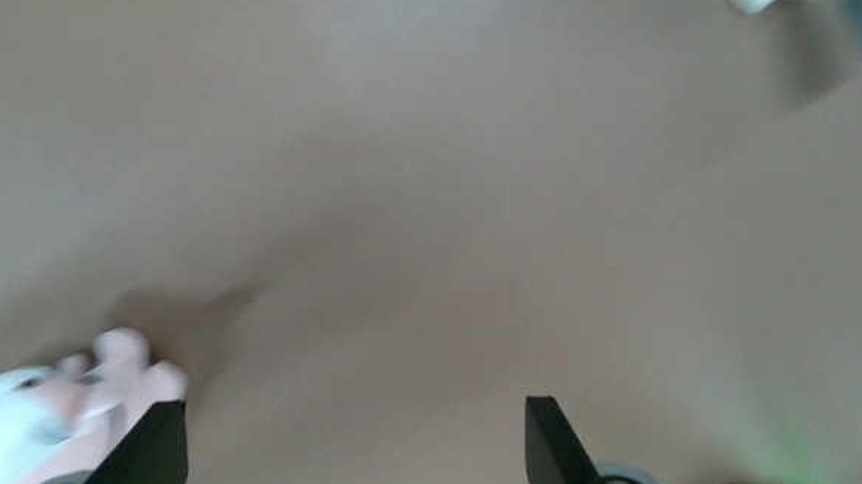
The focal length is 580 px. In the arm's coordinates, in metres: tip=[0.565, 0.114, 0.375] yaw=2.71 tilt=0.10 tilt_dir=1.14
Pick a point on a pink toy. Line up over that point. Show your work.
Pink toy: at (34, 429)
Spot straight below the gripper: (377, 173)
Offset right in the picture: about -0.249 m
Offset up in the picture: about -0.158 m
Picture right, in the arm's axes = (cos(yaw), sin(yaw)) = (cos(2.71), sin(2.71)) = (-0.908, 0.418)
Picture up, in the arm's axes = (-sin(yaw), cos(yaw)) = (-0.418, -0.908)
Move = offset right * picture right + offset up * picture up = -0.249 * (-0.908, 0.418) + (-0.158) * (-0.418, -0.908) = (0.292, 0.039) m
Goal = tip + move = (0.565, 0.114) + (0.292, 0.039) = (0.857, 0.153) m
Distance to move = sqrt(0.292^2 + 0.039^2) = 0.295 m
Already lined up (within 0.02 m)? 0.295 >= 0.02, so no
